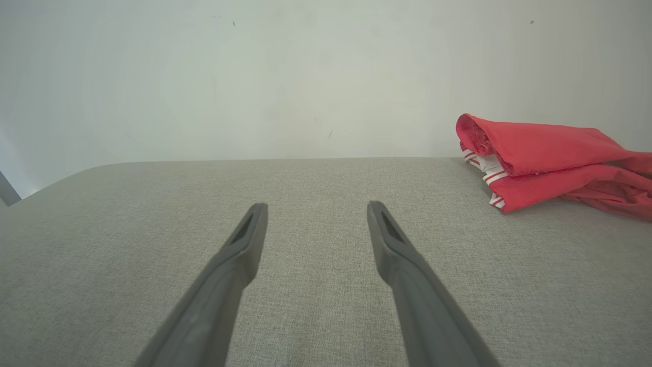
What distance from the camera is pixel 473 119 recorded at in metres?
0.349

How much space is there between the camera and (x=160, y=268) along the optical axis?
0.234 m

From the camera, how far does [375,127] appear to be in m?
0.587

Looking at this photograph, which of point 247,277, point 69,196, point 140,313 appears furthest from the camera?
point 69,196

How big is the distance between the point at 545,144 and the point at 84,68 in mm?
968

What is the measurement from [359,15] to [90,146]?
81.9 centimetres

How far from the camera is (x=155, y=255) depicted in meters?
0.248

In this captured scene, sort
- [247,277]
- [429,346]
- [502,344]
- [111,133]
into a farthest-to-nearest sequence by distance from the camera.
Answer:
1. [111,133]
2. [502,344]
3. [247,277]
4. [429,346]

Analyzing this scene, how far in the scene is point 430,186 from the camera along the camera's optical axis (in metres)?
0.330

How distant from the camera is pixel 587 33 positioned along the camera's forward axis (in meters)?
0.435

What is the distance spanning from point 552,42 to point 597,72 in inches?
4.48

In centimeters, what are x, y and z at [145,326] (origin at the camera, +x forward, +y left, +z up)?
(18.8, 13.8, -9.4)

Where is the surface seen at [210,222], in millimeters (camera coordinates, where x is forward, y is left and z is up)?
(288, 133, -22)

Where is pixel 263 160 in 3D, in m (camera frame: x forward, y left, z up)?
(0.456, 0.114, 0.078)

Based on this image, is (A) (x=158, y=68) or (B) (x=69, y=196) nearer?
(B) (x=69, y=196)

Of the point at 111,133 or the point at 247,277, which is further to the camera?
the point at 111,133

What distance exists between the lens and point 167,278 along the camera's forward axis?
22.4 cm

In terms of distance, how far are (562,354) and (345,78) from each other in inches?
21.67

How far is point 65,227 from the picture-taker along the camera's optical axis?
300 mm

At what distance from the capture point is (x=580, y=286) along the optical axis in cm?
19.1

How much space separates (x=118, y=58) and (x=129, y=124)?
0.530ft

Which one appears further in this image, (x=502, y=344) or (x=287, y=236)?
(x=287, y=236)

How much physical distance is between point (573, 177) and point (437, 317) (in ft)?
0.986
